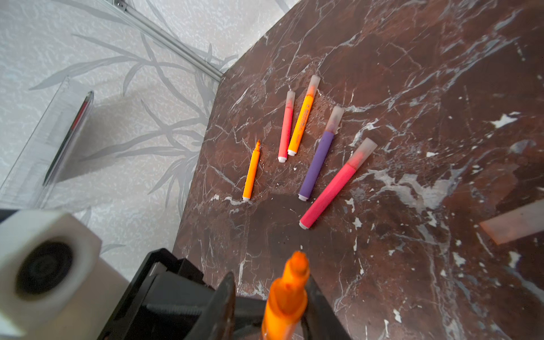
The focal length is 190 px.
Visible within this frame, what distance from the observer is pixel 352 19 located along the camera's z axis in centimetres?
31.6

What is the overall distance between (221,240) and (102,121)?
52.1 centimetres

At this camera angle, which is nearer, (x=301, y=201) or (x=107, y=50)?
(x=301, y=201)

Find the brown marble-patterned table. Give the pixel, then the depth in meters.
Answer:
(412, 74), 0.219 meters

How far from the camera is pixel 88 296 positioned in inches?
3.98

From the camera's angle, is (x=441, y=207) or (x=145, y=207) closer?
(x=441, y=207)

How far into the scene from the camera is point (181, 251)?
57.1 cm

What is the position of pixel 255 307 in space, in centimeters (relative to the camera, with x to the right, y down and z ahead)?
(-0.5, 6.7, 10.1)

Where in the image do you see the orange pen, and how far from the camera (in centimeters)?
[285,294], 6.8 centimeters

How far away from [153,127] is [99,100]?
154 mm

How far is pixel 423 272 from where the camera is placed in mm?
164

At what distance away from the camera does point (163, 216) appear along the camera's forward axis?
2.222 feet

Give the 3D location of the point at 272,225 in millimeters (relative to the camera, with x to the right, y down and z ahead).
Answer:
(13, 83, 316)

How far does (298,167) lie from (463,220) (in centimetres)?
19.3

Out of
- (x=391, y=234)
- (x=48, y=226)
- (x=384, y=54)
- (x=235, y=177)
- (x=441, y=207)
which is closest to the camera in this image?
(x=48, y=226)

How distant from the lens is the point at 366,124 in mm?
243

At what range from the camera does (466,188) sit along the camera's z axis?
6.26 inches

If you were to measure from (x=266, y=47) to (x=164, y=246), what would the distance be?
0.690m

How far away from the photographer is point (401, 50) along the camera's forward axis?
0.776 feet
